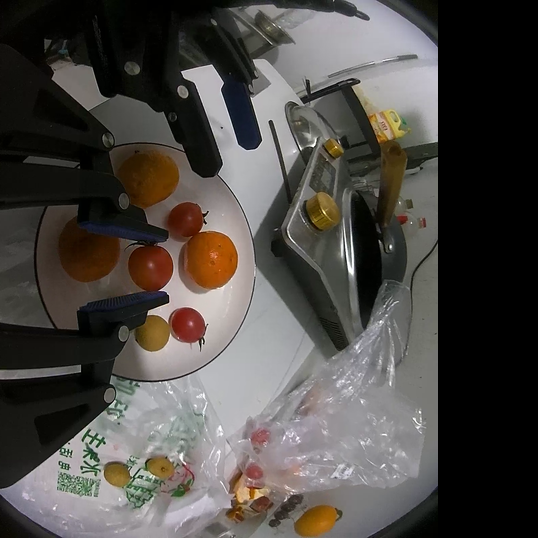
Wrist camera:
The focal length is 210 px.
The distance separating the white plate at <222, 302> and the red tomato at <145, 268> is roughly 0.089 m.
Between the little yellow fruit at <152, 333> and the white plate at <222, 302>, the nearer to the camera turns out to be the little yellow fruit.
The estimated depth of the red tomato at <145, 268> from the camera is 0.111 m.
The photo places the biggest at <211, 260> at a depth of 0.146 m.
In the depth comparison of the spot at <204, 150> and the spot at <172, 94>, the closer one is the spot at <172, 94>.
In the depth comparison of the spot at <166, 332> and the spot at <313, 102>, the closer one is the spot at <166, 332>.
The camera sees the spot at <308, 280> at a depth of 0.249 m.
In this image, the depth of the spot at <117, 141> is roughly 0.143 m.
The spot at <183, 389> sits 0.162 m from the camera.
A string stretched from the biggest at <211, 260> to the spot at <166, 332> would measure 0.060 m.
